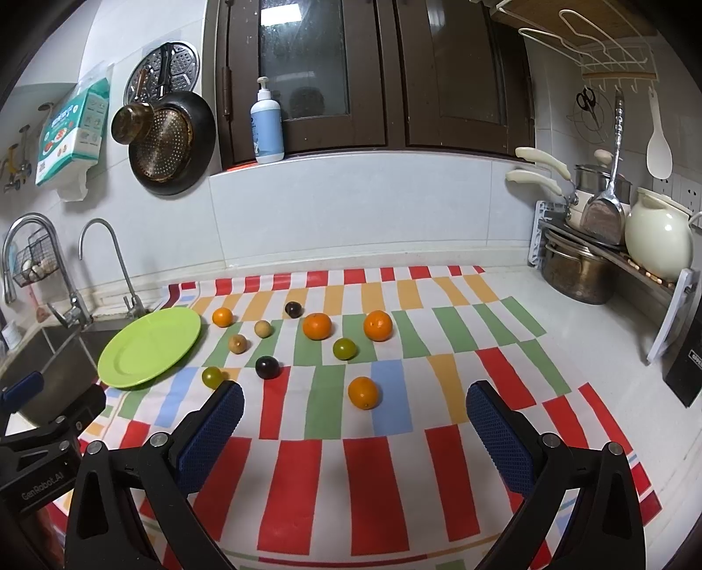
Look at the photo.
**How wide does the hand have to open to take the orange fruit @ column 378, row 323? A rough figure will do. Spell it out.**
Thirty-nine millimetres.

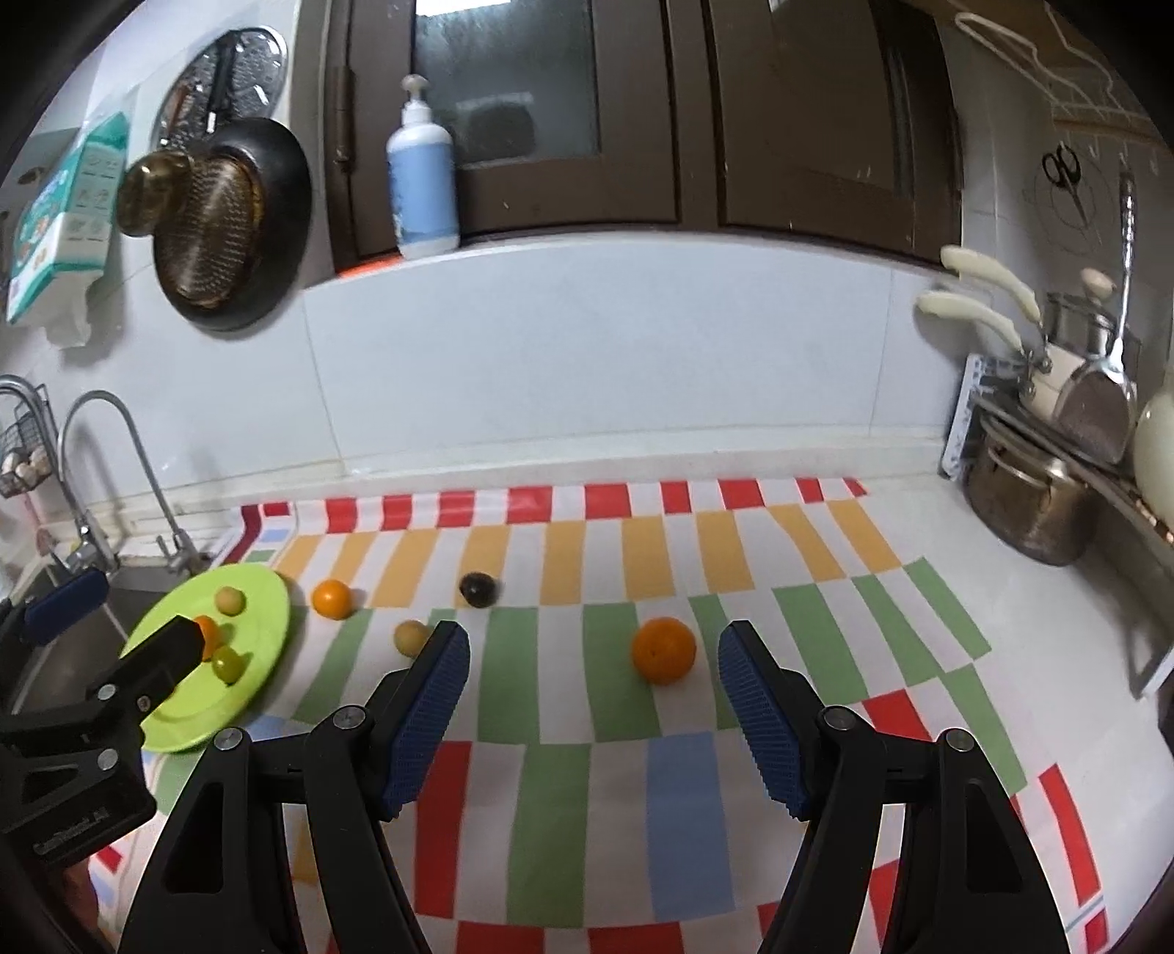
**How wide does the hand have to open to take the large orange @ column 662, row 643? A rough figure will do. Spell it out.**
Thirty-nine millimetres.

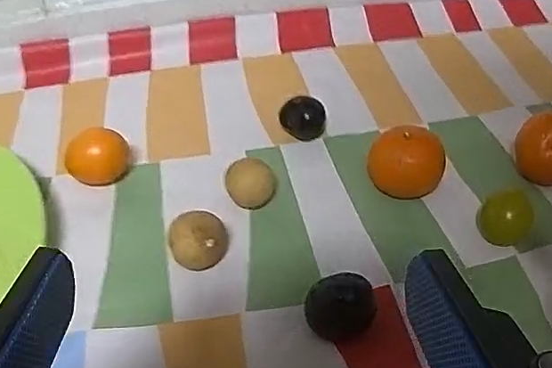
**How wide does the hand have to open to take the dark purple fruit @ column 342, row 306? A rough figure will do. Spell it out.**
Thirty millimetres.

